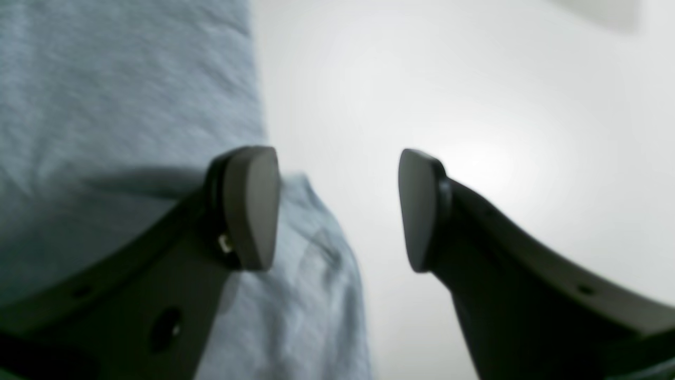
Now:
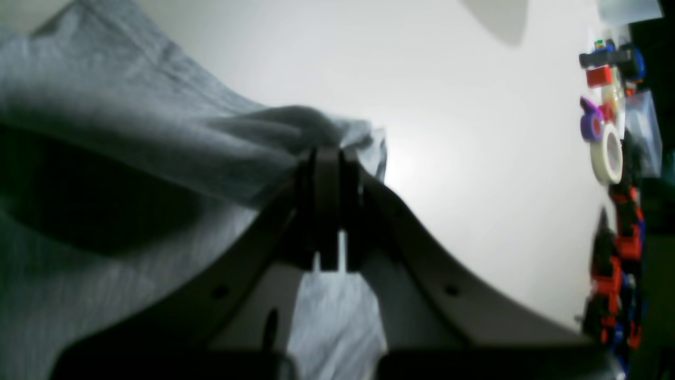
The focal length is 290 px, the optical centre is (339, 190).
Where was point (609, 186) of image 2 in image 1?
out of view
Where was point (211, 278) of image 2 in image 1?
on the gripper
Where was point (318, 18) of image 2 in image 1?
[288, 88]
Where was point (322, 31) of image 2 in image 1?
[293, 105]
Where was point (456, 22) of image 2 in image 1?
[530, 22]
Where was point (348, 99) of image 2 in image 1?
[329, 187]
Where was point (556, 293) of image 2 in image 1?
out of view
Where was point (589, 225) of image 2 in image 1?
out of view
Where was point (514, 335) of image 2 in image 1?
on the gripper
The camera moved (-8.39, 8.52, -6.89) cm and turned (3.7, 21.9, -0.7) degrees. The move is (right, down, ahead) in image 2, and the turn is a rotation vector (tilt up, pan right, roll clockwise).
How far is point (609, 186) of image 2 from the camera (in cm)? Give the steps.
In image 1: out of view, so can't triangulate
Depth ~ 58.8 cm
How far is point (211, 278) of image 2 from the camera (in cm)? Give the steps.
In image 1: it moves with the camera, so can't triangulate
Depth ~ 6.2 cm
